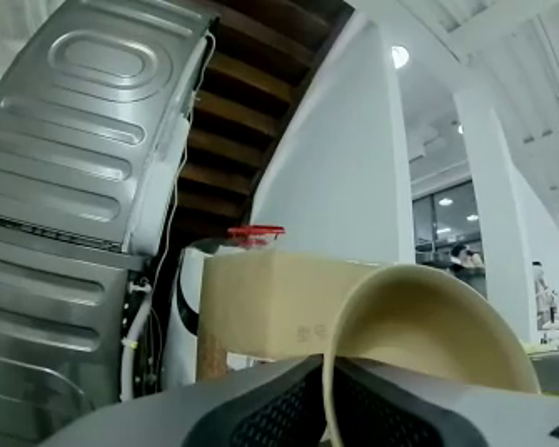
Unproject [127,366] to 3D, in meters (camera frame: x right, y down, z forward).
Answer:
(-0.327, 0.290, 0.465)

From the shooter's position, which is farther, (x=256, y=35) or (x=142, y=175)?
(x=256, y=35)

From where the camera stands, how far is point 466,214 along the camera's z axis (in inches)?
155.23

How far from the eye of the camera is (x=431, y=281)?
0.118 metres

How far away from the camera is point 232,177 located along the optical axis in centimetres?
201.0

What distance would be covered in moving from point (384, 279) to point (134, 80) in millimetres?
749

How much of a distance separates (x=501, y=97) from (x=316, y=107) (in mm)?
1798

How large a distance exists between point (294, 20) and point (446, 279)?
175.1 centimetres

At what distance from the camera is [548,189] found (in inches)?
103.30

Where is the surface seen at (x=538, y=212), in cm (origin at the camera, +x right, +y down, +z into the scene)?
(408.9, -19.5, 274.3)

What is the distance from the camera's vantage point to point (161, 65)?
622 millimetres

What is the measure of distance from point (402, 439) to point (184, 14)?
3.370 feet

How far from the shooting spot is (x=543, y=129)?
5.787 ft

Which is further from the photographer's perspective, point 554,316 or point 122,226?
point 554,316

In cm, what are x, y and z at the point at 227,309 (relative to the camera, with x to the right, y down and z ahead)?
(-10.6, 17.0, 49.5)

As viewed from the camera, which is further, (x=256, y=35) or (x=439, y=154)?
(x=439, y=154)

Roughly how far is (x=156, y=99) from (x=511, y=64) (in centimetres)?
249.2

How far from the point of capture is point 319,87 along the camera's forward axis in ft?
5.401

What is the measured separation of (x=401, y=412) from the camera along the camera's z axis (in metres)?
0.056

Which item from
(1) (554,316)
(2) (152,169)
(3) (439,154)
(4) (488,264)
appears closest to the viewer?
(2) (152,169)

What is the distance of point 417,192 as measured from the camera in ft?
15.797

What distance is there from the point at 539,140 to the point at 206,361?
3.627 meters

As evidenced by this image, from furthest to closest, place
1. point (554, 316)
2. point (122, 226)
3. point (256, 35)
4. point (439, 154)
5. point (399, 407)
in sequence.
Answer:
point (439, 154) > point (554, 316) > point (256, 35) > point (122, 226) > point (399, 407)
